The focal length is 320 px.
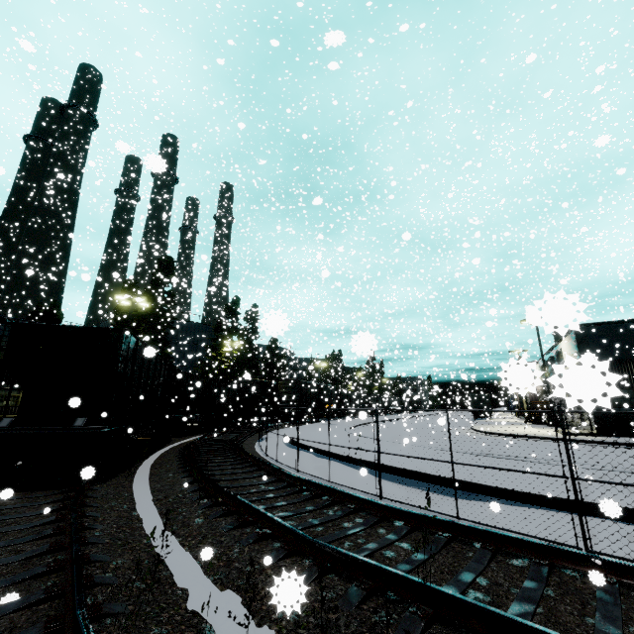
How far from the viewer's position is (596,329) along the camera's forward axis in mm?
23281

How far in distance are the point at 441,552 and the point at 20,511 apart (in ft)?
26.3

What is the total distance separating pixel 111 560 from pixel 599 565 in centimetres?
639

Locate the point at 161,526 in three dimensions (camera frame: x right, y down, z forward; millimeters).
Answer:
(-2902, 3922, 5934)

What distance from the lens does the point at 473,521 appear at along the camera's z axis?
603 centimetres

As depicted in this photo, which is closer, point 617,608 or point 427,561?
point 617,608

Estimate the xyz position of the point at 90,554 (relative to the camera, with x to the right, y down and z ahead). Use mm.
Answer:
(-3141, 3292, 4398)

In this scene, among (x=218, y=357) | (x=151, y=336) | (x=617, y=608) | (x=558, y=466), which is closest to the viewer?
(x=617, y=608)

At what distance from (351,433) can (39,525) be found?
66.8 ft

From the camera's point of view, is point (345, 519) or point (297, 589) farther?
point (345, 519)

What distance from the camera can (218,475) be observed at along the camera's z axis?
978cm

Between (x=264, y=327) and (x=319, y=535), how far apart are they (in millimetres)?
5311

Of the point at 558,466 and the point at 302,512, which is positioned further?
the point at 558,466

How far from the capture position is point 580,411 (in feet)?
17.1

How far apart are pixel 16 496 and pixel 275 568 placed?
725 cm

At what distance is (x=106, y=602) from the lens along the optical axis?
11.0 feet

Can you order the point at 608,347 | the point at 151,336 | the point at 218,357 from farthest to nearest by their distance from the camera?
1. the point at 218,357
2. the point at 151,336
3. the point at 608,347

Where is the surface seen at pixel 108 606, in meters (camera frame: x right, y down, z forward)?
(-2.16, 3.00, 3.28)

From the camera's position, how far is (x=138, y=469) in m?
11.3

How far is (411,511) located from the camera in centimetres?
560

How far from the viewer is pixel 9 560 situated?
4.35m

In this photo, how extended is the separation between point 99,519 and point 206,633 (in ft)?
13.8

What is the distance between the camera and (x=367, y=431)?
2955 centimetres
